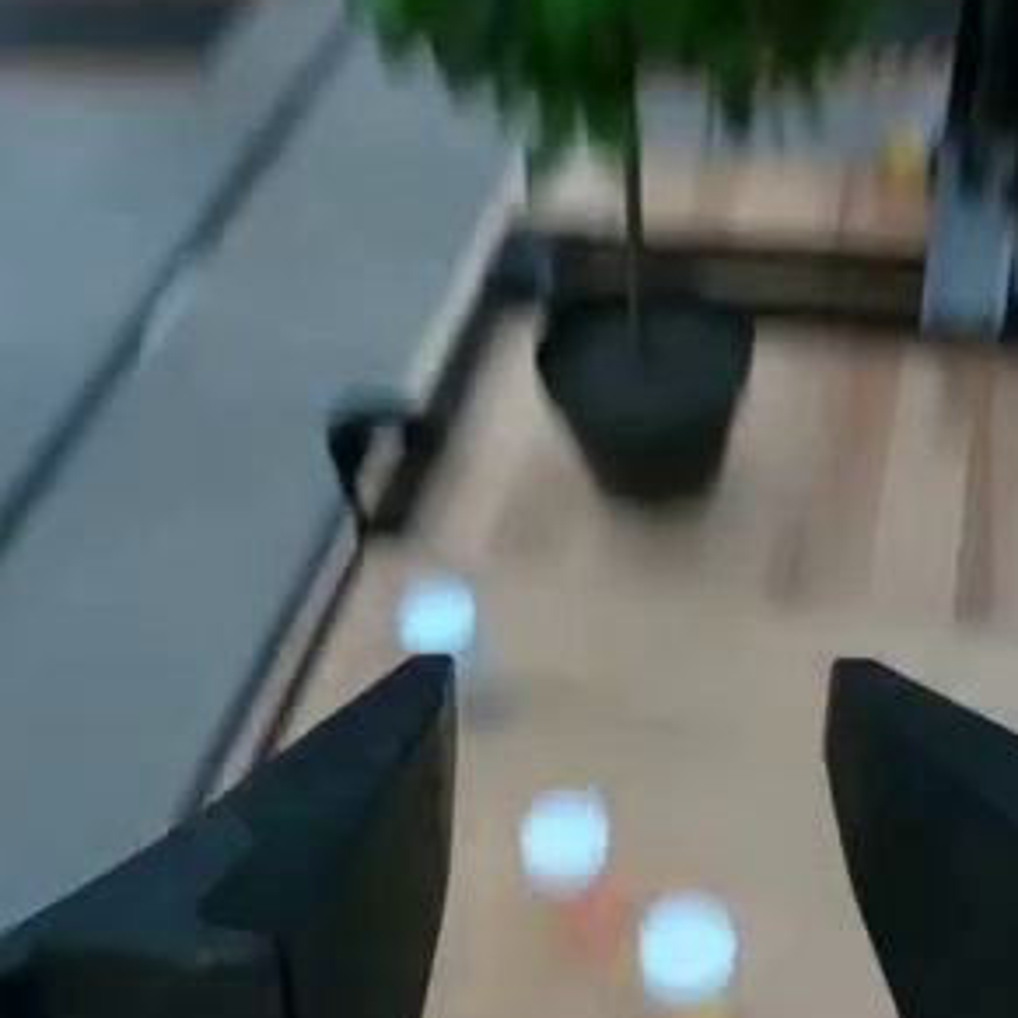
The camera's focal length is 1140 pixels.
In reality, the white cap at (683, 921) is 27 millimeters wide.
The camera is separated from the white cap at (683, 921) by 314 millimeters.
